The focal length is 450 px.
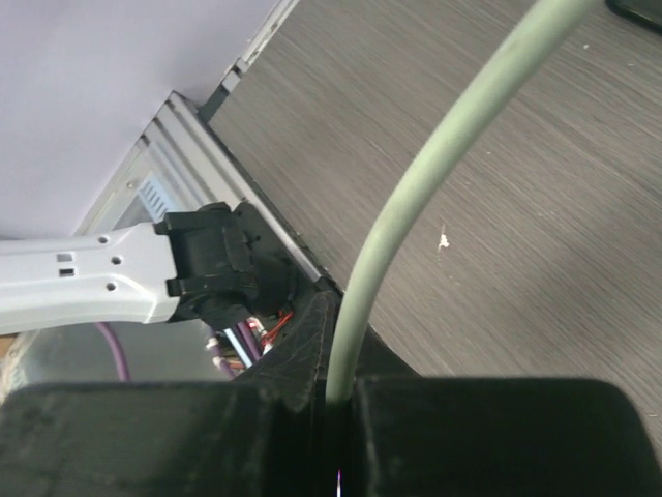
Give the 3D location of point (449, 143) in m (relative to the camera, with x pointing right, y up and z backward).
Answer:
(0.016, 0.014, -0.059)

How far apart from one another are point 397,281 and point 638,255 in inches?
7.24

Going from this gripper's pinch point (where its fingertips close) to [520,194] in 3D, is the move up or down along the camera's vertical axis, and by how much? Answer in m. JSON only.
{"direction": "up", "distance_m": 0.064}

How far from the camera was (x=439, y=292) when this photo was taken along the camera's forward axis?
37.8cm

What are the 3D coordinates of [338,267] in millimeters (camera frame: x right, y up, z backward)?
(8, -19, -431)

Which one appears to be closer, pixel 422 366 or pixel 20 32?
pixel 422 366

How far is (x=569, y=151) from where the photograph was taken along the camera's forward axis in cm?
34.2

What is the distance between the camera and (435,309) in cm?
37.8

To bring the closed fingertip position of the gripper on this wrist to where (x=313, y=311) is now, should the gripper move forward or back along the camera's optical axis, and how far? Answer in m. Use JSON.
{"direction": "back", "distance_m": 0.021}

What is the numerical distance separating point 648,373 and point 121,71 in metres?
0.60

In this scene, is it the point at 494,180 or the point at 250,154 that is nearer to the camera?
the point at 494,180

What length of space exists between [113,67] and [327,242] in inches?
13.30

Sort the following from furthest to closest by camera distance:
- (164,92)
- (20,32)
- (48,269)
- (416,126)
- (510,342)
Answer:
(164,92)
(20,32)
(416,126)
(510,342)
(48,269)

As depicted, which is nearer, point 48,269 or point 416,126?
point 48,269

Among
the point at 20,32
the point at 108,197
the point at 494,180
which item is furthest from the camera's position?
the point at 108,197

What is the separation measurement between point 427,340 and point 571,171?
176 mm

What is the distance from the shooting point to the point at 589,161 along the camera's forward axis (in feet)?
1.09

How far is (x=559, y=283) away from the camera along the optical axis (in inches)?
13.07

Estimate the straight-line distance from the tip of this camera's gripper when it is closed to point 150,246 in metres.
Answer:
0.20

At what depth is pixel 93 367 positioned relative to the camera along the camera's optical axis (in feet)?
1.95

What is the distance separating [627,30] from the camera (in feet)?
1.09

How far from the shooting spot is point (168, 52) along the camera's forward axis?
55.7 centimetres

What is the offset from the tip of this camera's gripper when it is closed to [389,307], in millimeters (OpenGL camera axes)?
(51, -32, -250)

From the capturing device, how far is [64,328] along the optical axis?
638mm

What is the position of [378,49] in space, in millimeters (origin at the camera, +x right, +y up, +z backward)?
(47, 198, -445)

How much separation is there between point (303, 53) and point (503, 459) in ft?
1.70

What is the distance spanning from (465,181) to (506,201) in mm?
39
